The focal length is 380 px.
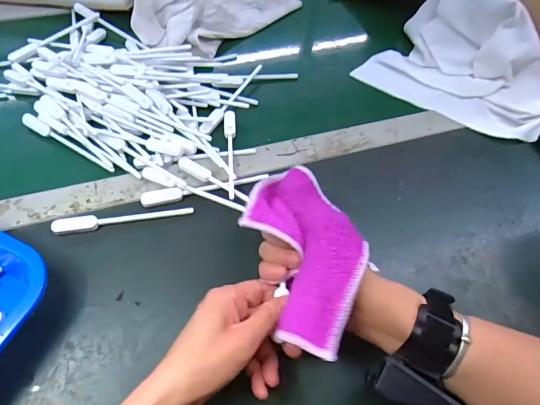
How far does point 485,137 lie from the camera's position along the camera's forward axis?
0.493 meters

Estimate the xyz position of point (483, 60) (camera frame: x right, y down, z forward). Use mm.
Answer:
(295, -197, 532)

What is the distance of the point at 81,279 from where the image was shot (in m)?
0.371

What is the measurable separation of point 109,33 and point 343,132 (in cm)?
38.7

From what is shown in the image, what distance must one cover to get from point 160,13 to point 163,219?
1.170 feet

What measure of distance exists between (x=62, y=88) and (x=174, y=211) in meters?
0.238

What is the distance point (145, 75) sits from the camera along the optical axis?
0.487 metres

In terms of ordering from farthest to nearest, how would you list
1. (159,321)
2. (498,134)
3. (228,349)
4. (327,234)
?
(498,134), (159,321), (327,234), (228,349)

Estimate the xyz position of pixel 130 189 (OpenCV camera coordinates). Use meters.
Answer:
(-0.159, -0.015, 0.427)

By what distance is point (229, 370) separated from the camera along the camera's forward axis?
0.276 metres

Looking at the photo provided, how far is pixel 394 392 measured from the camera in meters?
0.295

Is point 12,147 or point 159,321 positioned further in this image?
point 12,147

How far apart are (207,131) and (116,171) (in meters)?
0.119

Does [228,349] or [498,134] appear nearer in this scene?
[228,349]

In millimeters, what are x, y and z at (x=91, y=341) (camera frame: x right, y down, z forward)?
(-164, 127, 343)

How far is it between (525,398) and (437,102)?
0.376 metres

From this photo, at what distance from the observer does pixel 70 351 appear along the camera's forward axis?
1.105 feet

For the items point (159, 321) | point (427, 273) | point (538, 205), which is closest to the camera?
point (159, 321)

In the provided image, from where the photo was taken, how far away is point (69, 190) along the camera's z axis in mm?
422

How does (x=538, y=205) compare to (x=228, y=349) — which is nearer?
(x=228, y=349)

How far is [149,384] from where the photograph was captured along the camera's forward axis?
267mm

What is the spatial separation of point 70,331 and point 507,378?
0.376m

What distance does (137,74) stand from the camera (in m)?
0.483
